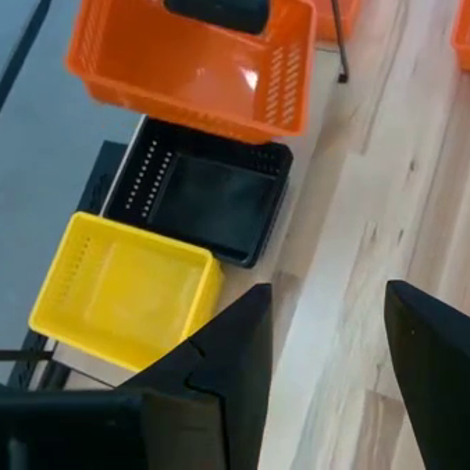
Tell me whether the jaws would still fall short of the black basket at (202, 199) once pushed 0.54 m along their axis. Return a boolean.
False
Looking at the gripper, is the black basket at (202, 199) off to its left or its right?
Confirmed: left.
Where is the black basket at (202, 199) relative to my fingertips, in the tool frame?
You'd move 0.102 m to the left, 0.084 m down and 0.366 m forward.
